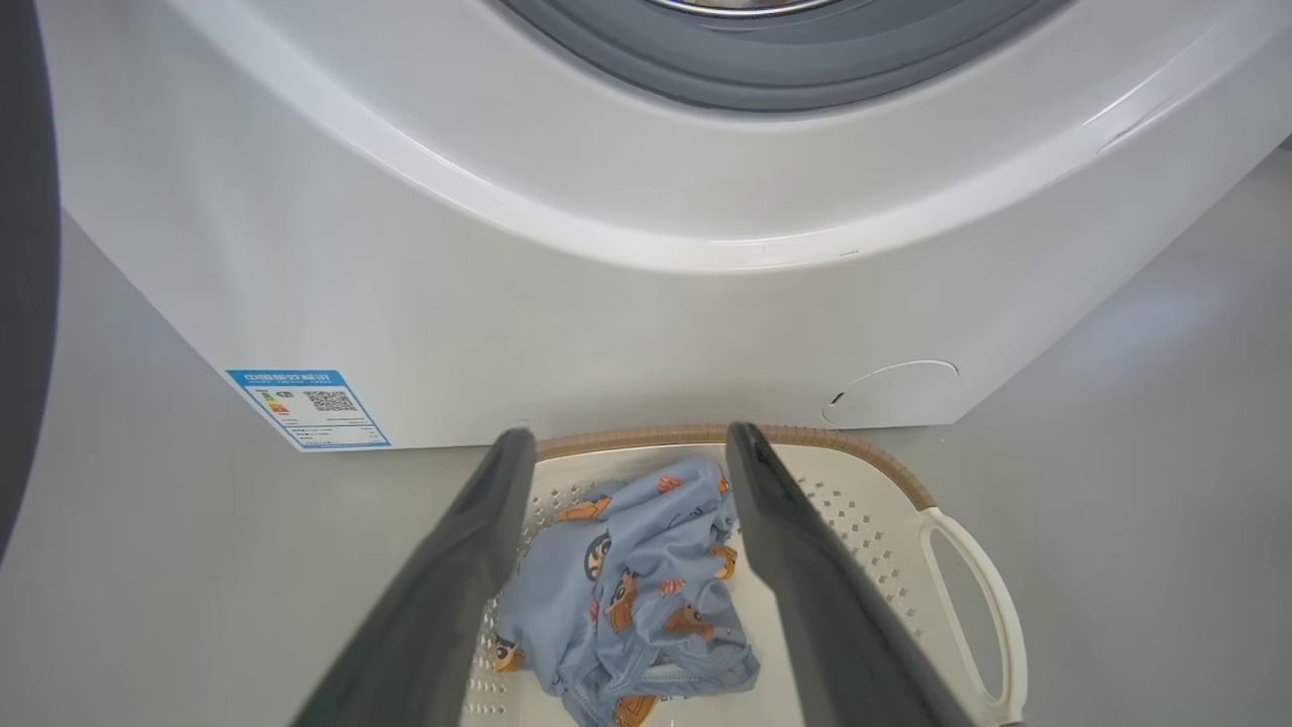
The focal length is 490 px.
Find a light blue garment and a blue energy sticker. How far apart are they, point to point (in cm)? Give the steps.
Light blue garment: at (612, 589), depth ≈ 27.1 cm
Blue energy sticker: at (307, 400), depth ≈ 28.9 cm
Difference across the image ≈ 20.9 cm
Depth difference = 28.9 - 27.1 = 1.8 cm
Straight-line distance = √(difference across the image² + depth difference²) = √(20.9² + 1.8²) = 21.0 cm
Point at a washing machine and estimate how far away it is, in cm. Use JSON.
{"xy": [481, 215], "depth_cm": 20.4}
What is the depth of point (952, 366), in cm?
37.3
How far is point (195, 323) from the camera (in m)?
0.225
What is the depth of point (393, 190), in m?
0.186
